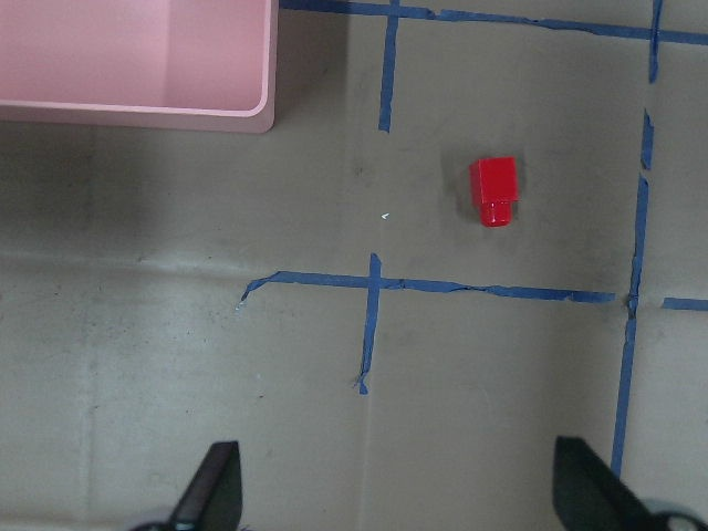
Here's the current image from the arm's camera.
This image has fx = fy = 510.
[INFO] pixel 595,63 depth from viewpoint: 45.7 centimetres
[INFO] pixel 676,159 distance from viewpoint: 46.4 centimetres
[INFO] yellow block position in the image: not in frame
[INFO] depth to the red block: 42.7 centimetres
